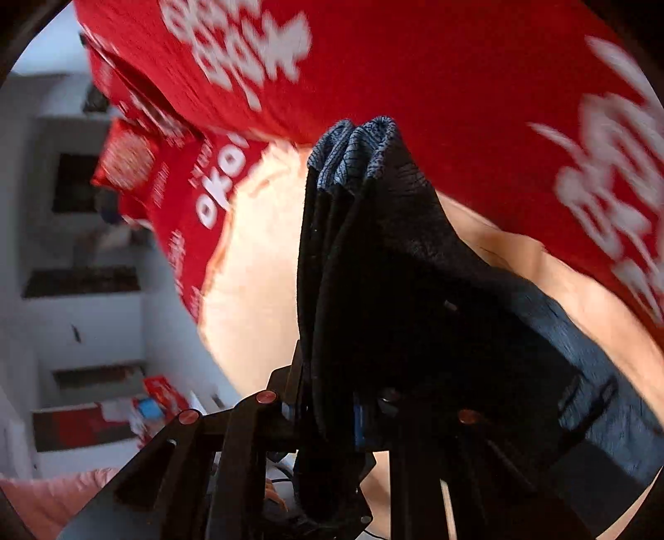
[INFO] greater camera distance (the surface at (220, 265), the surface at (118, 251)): surface at (118, 251)
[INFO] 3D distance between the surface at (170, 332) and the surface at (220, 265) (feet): 7.9
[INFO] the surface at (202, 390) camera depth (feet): 6.1
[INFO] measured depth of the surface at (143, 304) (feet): 10.3
